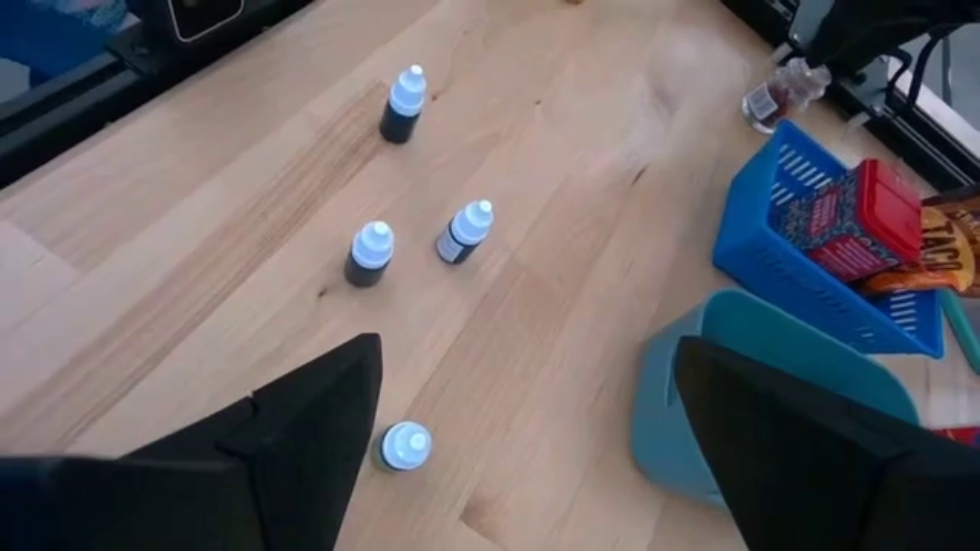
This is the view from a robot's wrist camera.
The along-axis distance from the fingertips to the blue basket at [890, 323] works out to 17.7 cm.
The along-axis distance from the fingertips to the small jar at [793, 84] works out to 33.6 cm.
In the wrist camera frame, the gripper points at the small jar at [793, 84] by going up.
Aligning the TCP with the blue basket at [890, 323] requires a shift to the right.
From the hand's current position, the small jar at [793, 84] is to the right.
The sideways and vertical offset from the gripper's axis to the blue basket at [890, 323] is 23.7 cm to the right and 8.0 cm down.
